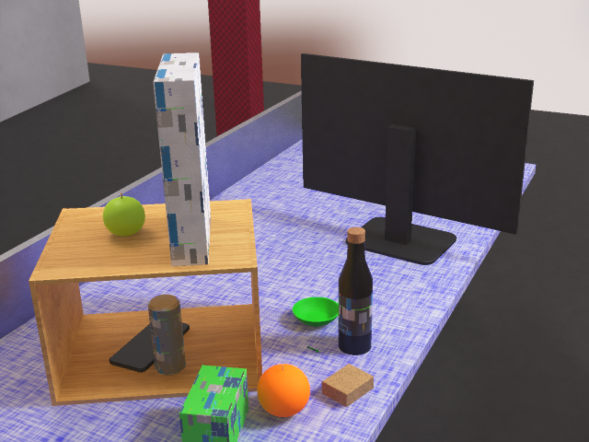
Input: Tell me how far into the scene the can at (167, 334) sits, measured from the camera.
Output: 4.2 ft
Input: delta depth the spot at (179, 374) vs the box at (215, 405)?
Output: 0.6 ft
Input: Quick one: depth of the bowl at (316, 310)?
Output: 4.9 ft
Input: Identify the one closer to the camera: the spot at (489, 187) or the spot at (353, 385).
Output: the spot at (353, 385)
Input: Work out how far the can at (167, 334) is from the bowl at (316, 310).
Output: 1.1 ft
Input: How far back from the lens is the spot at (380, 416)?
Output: 4.0 ft
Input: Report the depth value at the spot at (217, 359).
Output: 4.4 ft
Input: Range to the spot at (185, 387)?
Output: 4.2 ft
